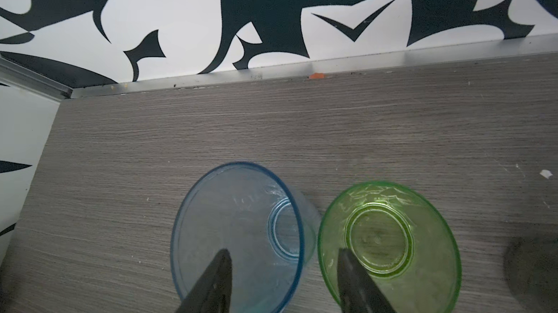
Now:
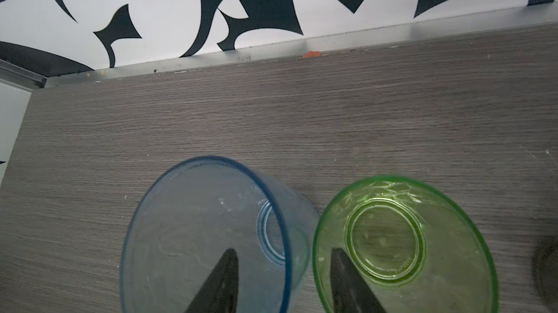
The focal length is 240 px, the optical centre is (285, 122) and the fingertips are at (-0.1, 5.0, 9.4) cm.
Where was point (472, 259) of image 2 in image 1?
[447, 255]
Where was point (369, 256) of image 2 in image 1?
[365, 253]
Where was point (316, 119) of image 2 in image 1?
[320, 133]
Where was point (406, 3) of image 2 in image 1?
[399, 34]
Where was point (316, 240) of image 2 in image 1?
[320, 238]
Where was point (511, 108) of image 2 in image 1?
[487, 127]
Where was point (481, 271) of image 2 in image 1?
[453, 265]
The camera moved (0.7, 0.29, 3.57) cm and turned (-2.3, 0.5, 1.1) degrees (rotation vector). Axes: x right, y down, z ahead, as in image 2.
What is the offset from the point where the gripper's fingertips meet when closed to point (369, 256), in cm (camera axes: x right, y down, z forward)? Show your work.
Match in image 1: (365, 253)
Lens distortion: small, but non-square pixels can throw off triangulation
Depth ≈ 20.0 cm
Right of the camera ≈ 7.0 cm
Down from the camera ≈ 10.5 cm
From the fingertips = (right, down, depth) - fingertips = (7.0, 10.5, 20.0) - (-0.1, 5.0, 9.4) = (7.1, 5.5, 10.6) cm
Between the fingers? no
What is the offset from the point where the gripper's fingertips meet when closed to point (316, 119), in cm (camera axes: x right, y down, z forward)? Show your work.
Match in image 1: (320, 133)
Lens distortion: small
Without the rotation = (320, 133) rotated by (2.3, -0.5, -1.1) degrees = (318, 123)
Parallax in y = 123 - 119 = 4 px, too small to triangulate
Depth ≈ 24.9 cm
Right of the camera = (x - centre x) × depth / focal length = (316 - 285) × 24.9 / 240 = 3.2 cm
Down from the camera = (y - centre y) × depth / focal length = (119 - 122) × 24.9 / 240 = -0.3 cm
From the fingertips = (right, down, depth) - fingertips = (3.2, -0.3, 24.9) - (-0.1, 5.0, 9.4) = (3.3, -5.3, 15.5) cm
Between the fingers? no
